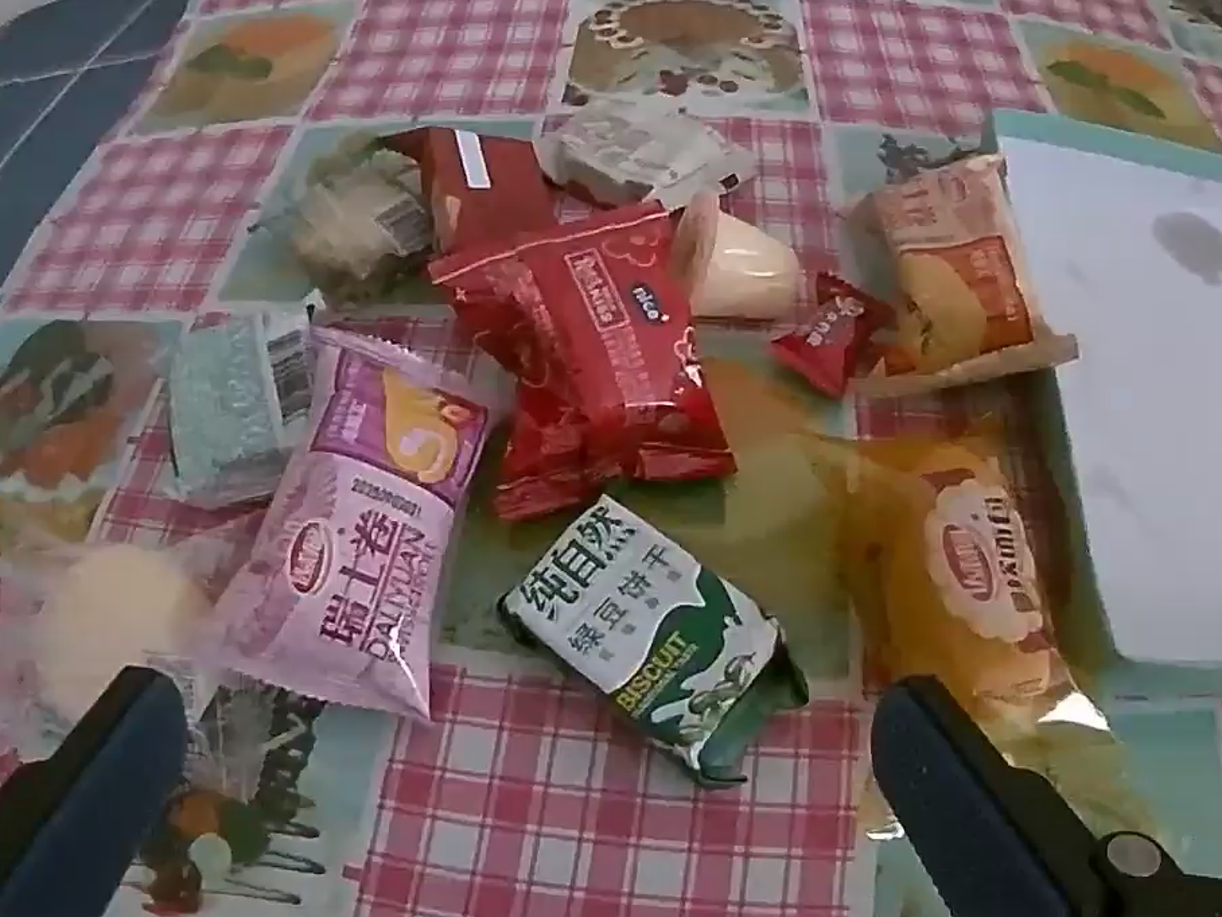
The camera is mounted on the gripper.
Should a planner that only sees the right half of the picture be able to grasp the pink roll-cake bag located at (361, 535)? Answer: no
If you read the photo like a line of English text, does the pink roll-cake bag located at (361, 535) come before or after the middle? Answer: before
